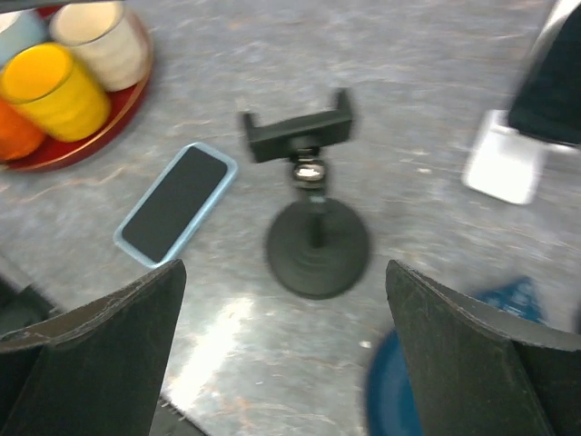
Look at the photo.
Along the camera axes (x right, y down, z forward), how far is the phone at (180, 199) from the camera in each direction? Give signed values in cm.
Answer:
(-12.6, -2.2, 41.2)
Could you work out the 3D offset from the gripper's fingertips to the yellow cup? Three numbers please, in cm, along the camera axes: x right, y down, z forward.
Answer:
(-29.1, -18.2, 28.1)
